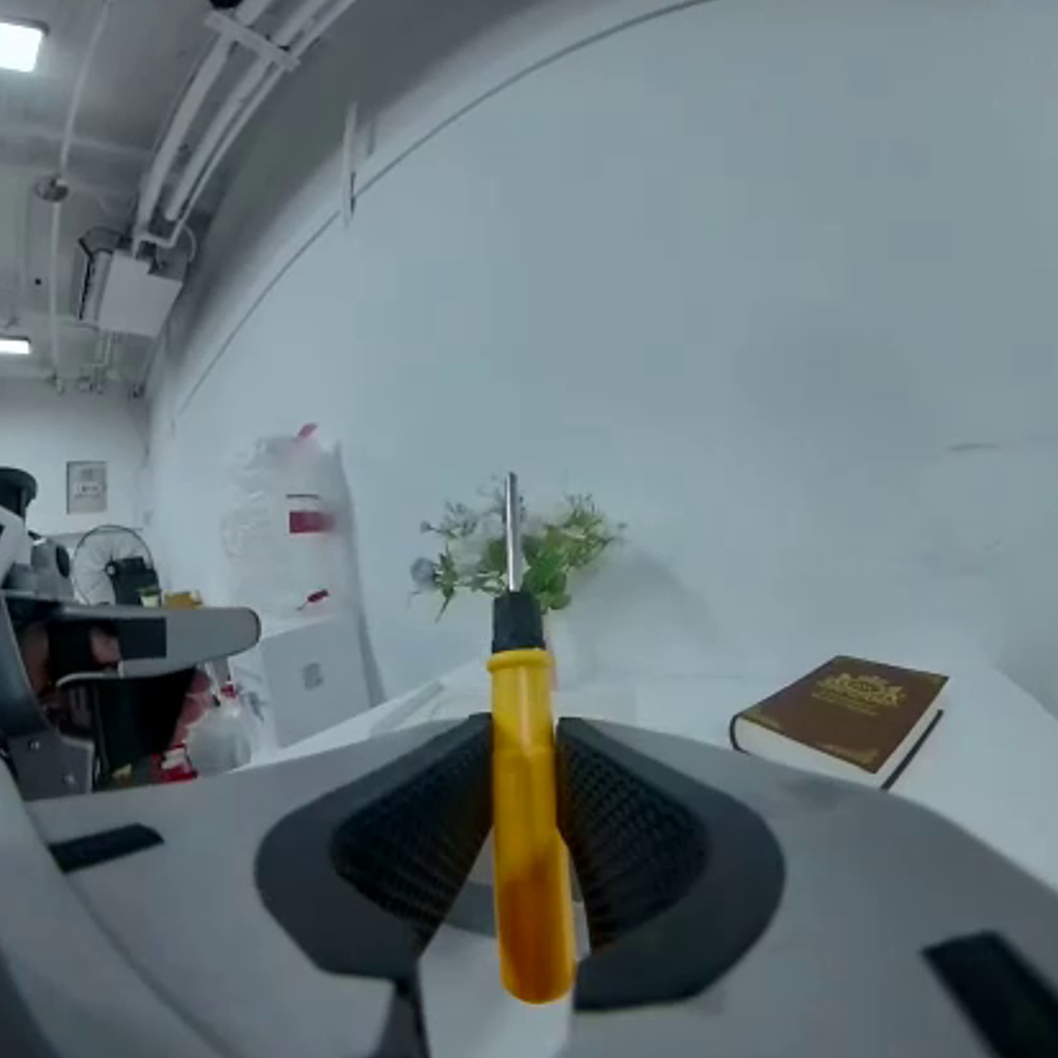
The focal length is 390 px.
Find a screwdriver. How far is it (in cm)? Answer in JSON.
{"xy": [521, 764], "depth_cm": 10.0}
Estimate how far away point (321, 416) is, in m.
1.10
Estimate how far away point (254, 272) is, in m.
1.45
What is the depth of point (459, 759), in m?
0.09
